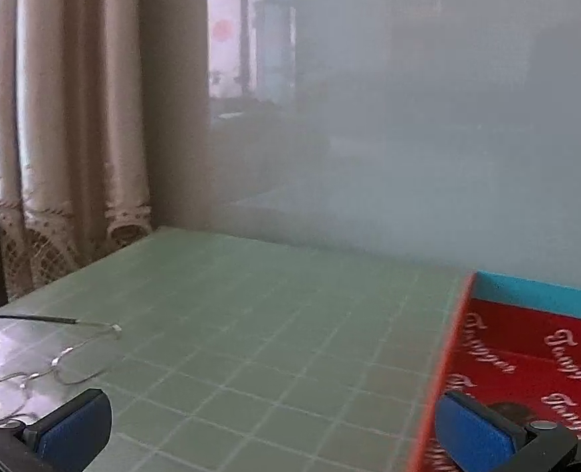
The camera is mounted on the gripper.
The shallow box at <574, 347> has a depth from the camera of 30.2 cm.
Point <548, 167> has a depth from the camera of 45.0 cm.
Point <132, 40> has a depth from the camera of 55.9 cm.
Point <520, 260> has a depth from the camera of 48.3 cm.
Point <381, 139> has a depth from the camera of 52.0 cm.
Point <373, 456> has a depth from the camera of 23.1 cm.
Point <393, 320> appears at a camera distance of 37.9 cm.
